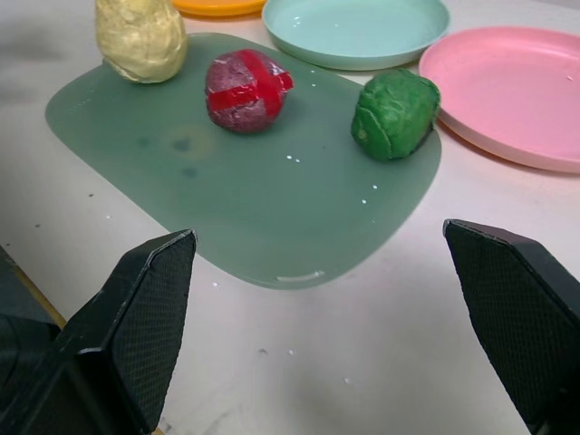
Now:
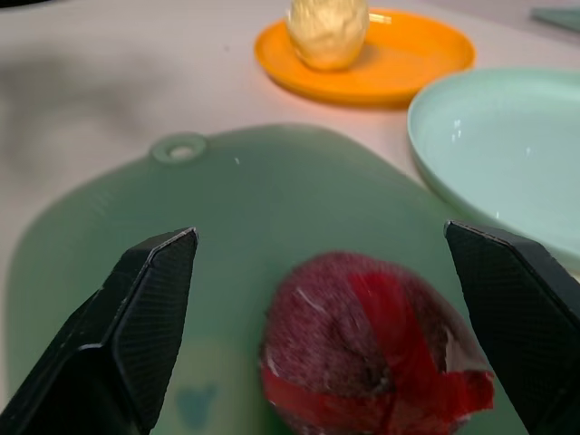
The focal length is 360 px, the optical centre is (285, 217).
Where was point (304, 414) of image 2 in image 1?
[227, 105]
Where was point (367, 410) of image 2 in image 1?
[248, 90]
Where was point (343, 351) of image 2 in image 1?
[235, 73]
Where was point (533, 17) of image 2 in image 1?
out of view
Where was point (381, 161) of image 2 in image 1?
[252, 43]
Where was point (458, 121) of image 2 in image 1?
[297, 17]
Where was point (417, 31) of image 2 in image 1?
out of view
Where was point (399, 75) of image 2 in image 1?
out of view
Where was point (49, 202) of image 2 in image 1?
[46, 93]
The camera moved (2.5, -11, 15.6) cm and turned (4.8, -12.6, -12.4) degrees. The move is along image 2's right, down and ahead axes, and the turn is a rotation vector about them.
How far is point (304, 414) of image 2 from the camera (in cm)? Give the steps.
Match in image 1: (227, 105)
Lens distortion: small
Without the rotation = (227, 105) rotated by (-4.8, 12.6, 12.4) degrees = (328, 137)
Shift in y = 137 − 414 = -277 px
Pixels from centre = 137 − 217 = -80 px
Depth = (focal length × move down − pixels from centre × move ahead) / shift = (360 × (-11) − (-80) × 15.6) / (-277) = (-3960 − (-1248)) / (-277) = -2712 / (-277) = 9.8 cm
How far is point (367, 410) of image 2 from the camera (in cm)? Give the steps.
Match in image 1: (248, 90)
Lens distortion: small
Without the rotation = (248, 90) rotated by (-4.8, 12.6, 12.4) degrees = (351, 126)
Shift in y = 126 − 410 = -284 px
Pixels from centre = 126 − 217 = -91 px
Depth = (focal length × move down − pixels from centre × move ahead) / shift = (360 × (-11) − (-91) × 15.6) / (-284) = (-3960 − (-1419.6)) / (-284) = -2540.4 / (-284) = 8.9 cm
